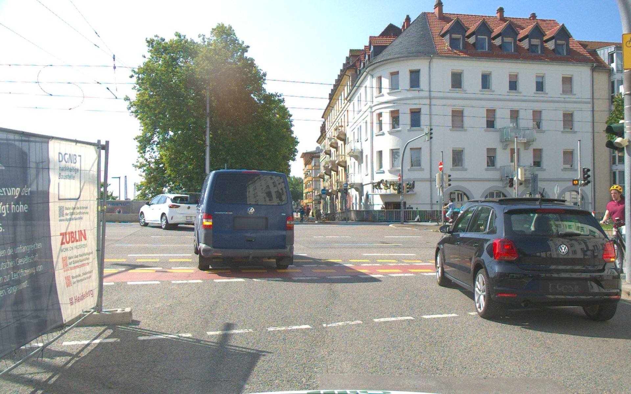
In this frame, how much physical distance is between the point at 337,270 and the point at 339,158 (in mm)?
68401

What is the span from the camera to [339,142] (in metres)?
77.6

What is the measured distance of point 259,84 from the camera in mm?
52056

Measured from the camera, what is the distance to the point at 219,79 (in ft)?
140

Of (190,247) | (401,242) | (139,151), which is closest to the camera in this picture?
(190,247)

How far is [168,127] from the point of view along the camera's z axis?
42.7 meters

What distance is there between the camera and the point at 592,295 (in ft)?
19.9

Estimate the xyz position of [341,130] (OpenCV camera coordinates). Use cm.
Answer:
(278, -798, 7040)

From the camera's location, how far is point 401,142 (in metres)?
48.4

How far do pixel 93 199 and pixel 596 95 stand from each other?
5445 cm

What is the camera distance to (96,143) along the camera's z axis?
592cm

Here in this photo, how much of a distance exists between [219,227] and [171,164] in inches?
1442

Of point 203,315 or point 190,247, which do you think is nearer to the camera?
point 203,315

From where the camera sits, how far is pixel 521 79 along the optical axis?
49.6 metres

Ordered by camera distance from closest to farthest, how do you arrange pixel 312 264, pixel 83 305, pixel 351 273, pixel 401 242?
pixel 83 305, pixel 351 273, pixel 312 264, pixel 401 242

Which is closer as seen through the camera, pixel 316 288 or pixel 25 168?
pixel 25 168

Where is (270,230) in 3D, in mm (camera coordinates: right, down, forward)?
(-929, 654, 9898)

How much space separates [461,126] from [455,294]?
42337 millimetres

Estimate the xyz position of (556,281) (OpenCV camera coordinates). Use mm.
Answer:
(2719, 961, 6111)

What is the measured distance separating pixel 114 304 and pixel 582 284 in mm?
5833

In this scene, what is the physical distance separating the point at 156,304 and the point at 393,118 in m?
46.7

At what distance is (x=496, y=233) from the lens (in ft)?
21.9

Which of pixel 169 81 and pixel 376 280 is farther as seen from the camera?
pixel 169 81
